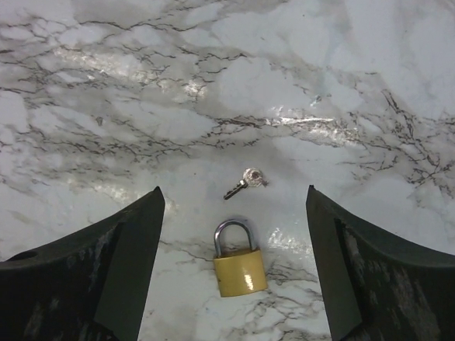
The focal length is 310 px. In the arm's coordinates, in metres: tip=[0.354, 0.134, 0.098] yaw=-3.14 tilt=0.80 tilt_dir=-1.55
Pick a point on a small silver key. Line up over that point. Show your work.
Small silver key: at (245, 180)
Spot straight below the gripper: (240, 174)
Gap right in the image: about 0.004 m
Gap up in the image: about -0.004 m
Image right, in the arm's axes = (cos(yaw), sin(yaw)) = (cos(-3.14), sin(-3.14)) = (-1.000, -0.002)
Image up, in the arm's axes = (-sin(yaw), cos(yaw)) = (0.002, -1.000)
Move = gap right * image right + gap up * image up = 0.004 * (-1.000, -0.002) + (-0.004) * (0.002, -1.000) = (-0.004, 0.004) m
Goal = tip + move = (0.354, 0.134) + (-0.004, 0.004) = (0.350, 0.138) m
Distance to move = sqrt((-0.004)^2 + 0.004^2) = 0.006 m
Already lined up (within 0.02 m)? 0.006 < 0.02, so yes
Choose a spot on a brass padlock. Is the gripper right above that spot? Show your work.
Brass padlock: at (238, 267)
Spot straight below the gripper: (240, 174)
Gap right in the image: about -0.001 m
Gap up in the image: about -0.068 m
Image right, in the arm's axes = (cos(yaw), sin(yaw)) = (cos(-3.14), sin(-3.14)) = (-1.000, -0.002)
Image up, in the arm's axes = (-sin(yaw), cos(yaw)) = (0.002, -1.000)
Move = gap right * image right + gap up * image up = -0.001 * (-1.000, -0.002) + (-0.068) * (0.002, -1.000) = (0.001, 0.068) m
Goal = tip + move = (0.354, 0.134) + (0.001, 0.068) = (0.355, 0.202) m
Distance to move = sqrt(0.001^2 + 0.068^2) = 0.068 m
Lined up (within 0.02 m)? 0.068 >= 0.02, so no
